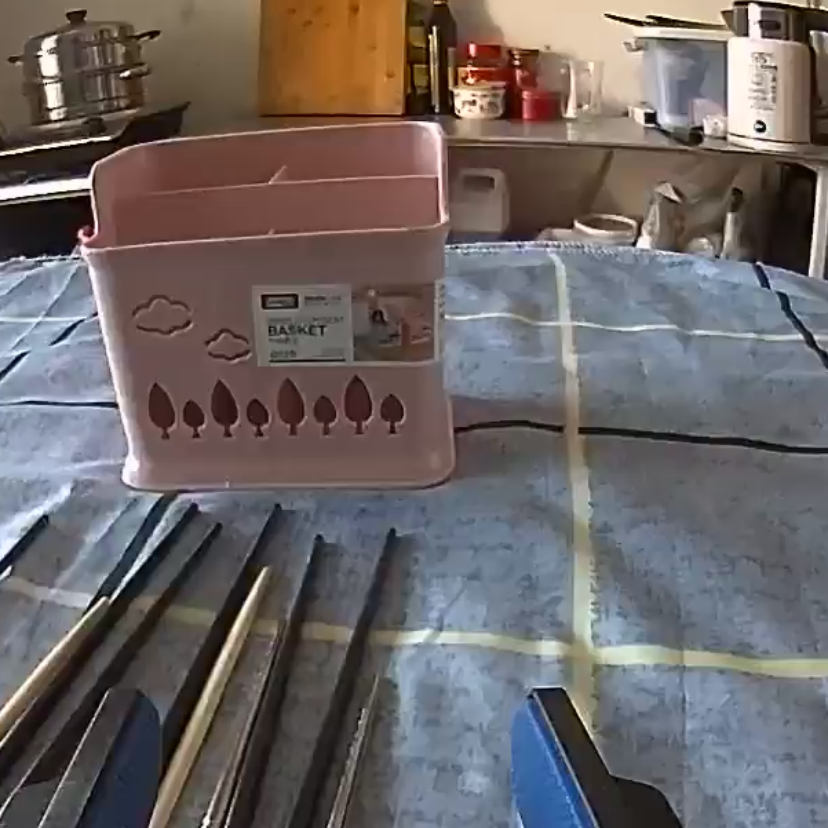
Given a 300 mm finger opening, is the pink divided utensil holder near (262,272) too wide?
No
From the viewpoint of the camera, is the kettle to the right or left of the pink divided utensil holder near (262,272)?
Right
If the pink divided utensil holder near (262,272) were slid to the kettle, which way would it move in the image, down or up?
Up
To be at the kettle, must the pink divided utensil holder near (262,272) go farther from the camera or closer to it?
Farther
